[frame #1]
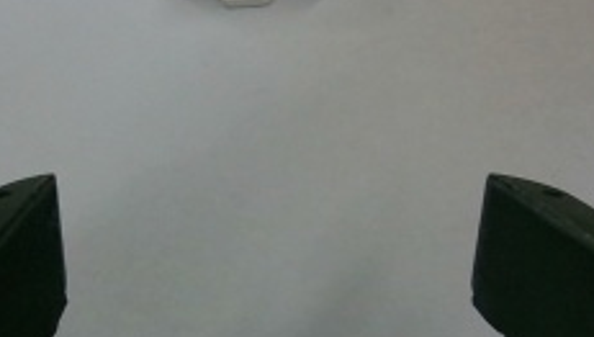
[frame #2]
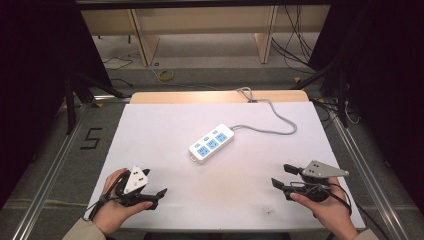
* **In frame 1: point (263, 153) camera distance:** 19.5 centimeters
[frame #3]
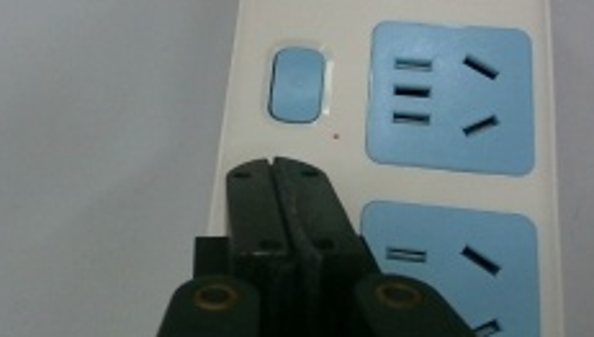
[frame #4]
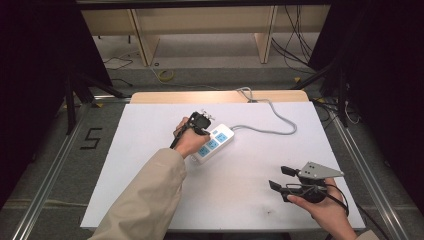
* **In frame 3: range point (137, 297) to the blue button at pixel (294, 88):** 6.7 centimeters
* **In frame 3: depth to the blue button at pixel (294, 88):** 12.8 centimeters
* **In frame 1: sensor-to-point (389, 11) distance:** 23.0 centimeters
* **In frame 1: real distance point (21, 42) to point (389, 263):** 18.4 centimeters
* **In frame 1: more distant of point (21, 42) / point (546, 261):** point (21, 42)
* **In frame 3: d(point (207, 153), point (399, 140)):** 5.5 centimeters
